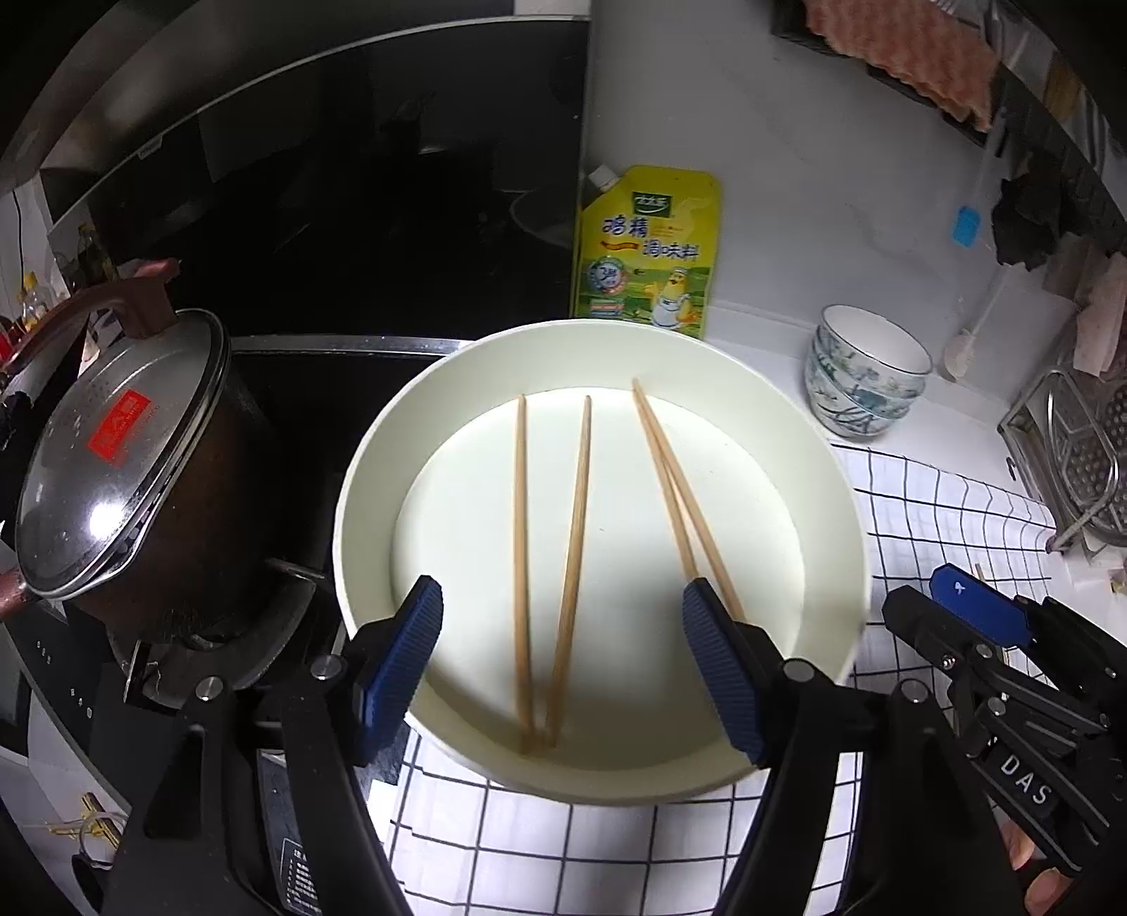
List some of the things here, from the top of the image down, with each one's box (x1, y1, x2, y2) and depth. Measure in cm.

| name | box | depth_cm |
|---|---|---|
| yellow seasoning packet | [572, 166, 721, 338] | 34.7 |
| patterned ceramic bowl | [816, 304, 933, 401] | 32.7 |
| white round pan | [333, 321, 869, 804] | 26.9 |
| patterned ceramic bowl | [804, 348, 895, 438] | 32.1 |
| wooden chopstick | [633, 379, 746, 622] | 23.5 |
| wooden chopstick | [633, 389, 699, 581] | 24.8 |
| wooden chopstick | [513, 395, 535, 754] | 23.4 |
| wooden chopstick | [546, 396, 592, 748] | 20.0 |

